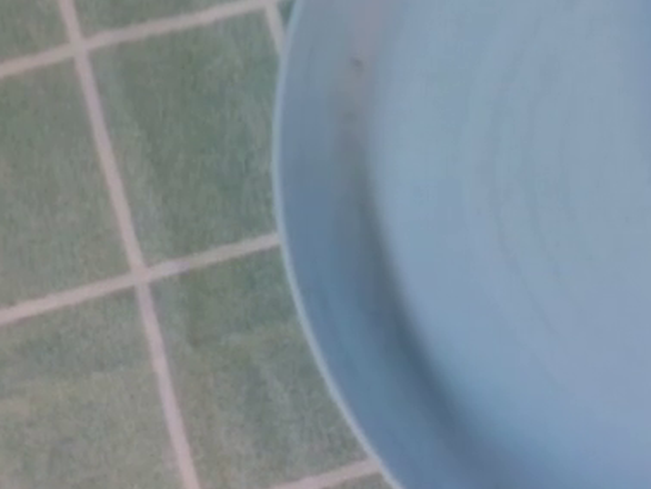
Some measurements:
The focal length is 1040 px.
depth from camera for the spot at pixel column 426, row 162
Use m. 0.21
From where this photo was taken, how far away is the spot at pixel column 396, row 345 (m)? 0.21
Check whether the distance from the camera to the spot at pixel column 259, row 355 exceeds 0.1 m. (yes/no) Yes
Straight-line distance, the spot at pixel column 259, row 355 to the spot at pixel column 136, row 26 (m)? 0.07
